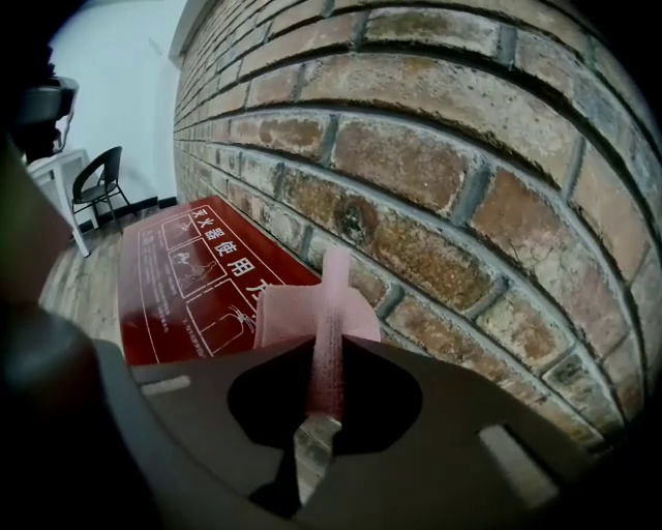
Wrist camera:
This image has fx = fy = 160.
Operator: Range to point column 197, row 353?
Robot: 0.08 metres
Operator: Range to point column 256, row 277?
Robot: 0.14 metres
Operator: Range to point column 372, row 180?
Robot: 0.11 metres
